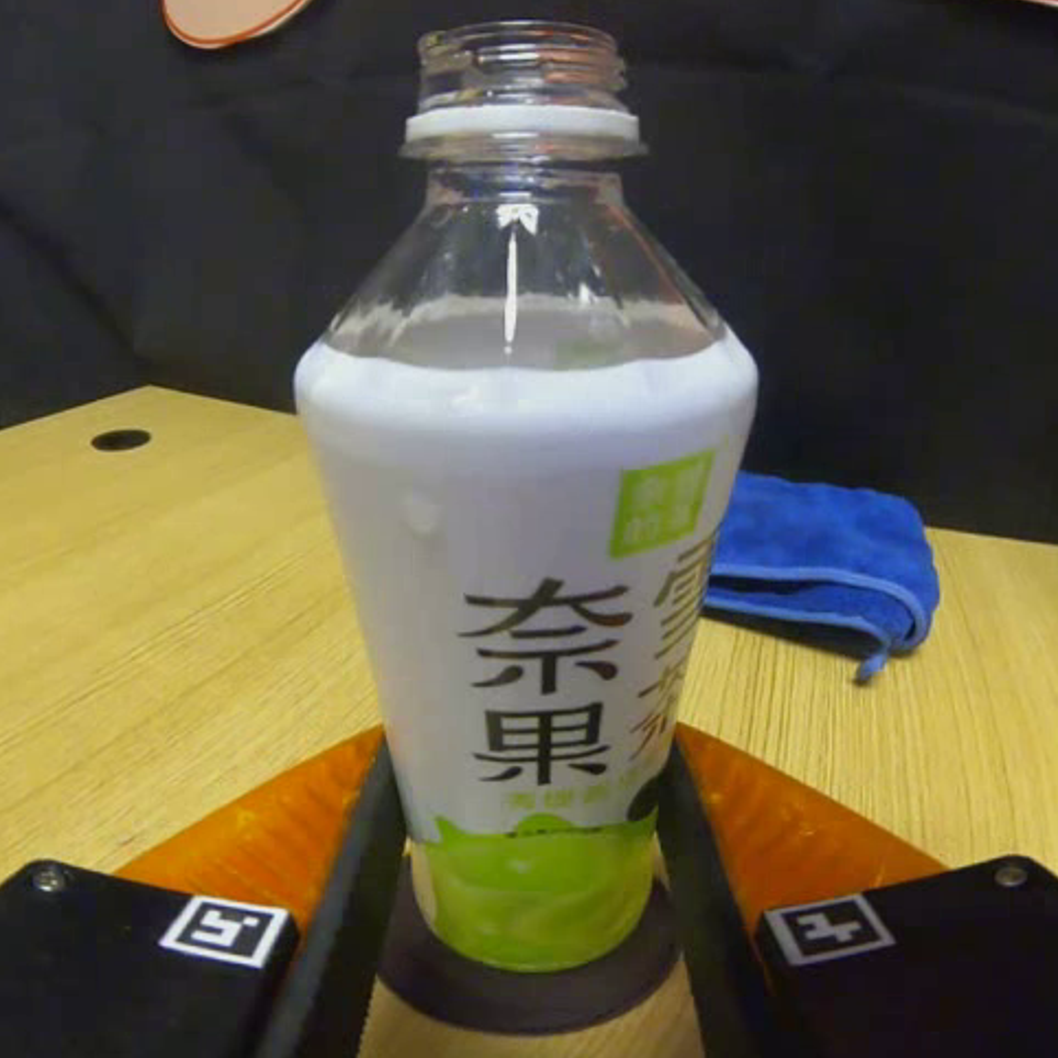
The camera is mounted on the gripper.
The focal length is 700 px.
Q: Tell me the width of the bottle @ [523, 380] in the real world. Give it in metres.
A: Somewhere near 0.048 m.
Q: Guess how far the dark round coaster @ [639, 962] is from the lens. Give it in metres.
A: That's 0.121 m.
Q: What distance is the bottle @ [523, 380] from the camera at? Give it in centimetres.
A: Roughly 6.9 cm from the viewpoint.
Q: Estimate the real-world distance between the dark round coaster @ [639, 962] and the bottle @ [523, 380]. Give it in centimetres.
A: Roughly 16.1 cm in a straight line.
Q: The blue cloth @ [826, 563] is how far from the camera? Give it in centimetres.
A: Depth: 29.6 cm.
